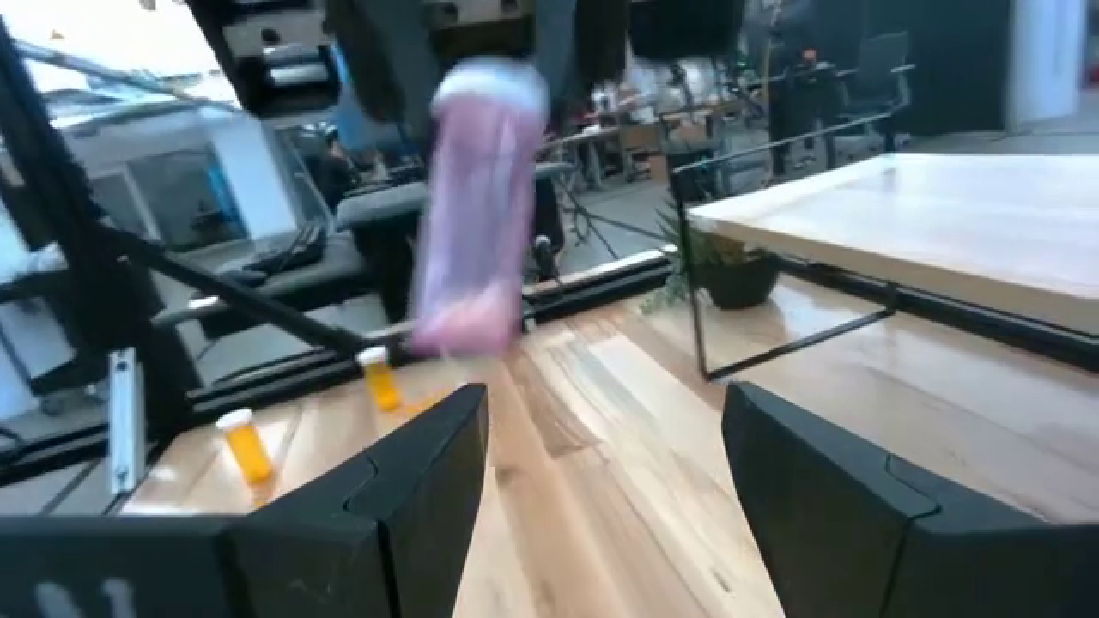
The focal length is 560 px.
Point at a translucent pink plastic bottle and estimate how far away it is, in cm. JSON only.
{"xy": [490, 96], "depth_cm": 12.3}
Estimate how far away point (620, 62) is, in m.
0.196
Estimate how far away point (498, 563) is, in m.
0.327
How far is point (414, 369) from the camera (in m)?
0.653
